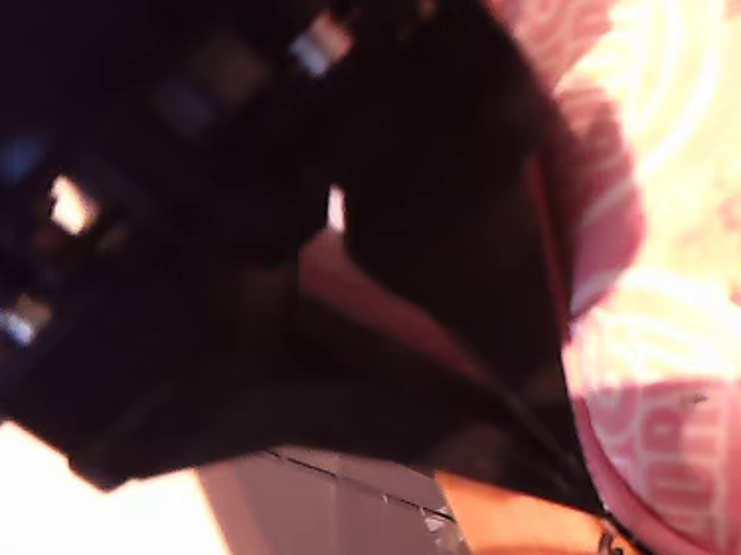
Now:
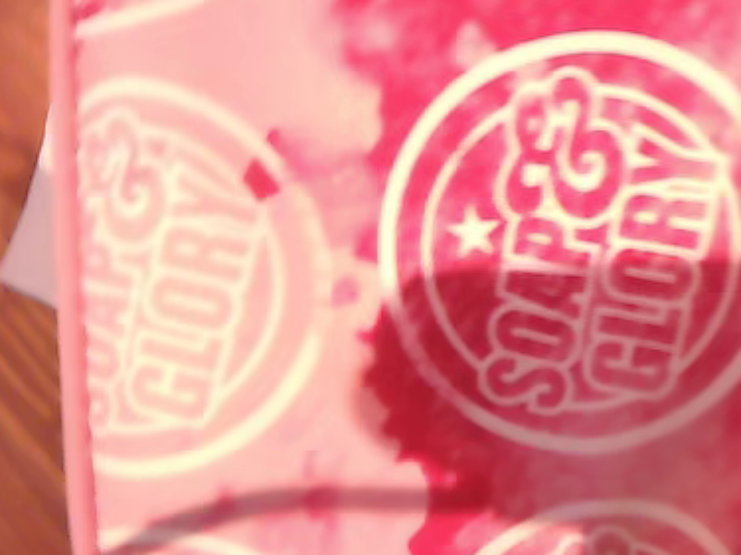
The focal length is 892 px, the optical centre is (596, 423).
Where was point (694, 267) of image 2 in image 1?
out of view
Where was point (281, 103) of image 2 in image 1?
out of view
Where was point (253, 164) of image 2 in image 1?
out of view
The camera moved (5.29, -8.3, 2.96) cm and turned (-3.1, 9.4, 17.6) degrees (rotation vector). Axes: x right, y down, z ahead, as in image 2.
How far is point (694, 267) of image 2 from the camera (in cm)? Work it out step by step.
In image 1: out of view, so can't triangulate
Depth by eye ≈ 11.6 cm
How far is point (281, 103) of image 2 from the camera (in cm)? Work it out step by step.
In image 1: out of view, so can't triangulate
Depth by eye ≈ 12.4 cm
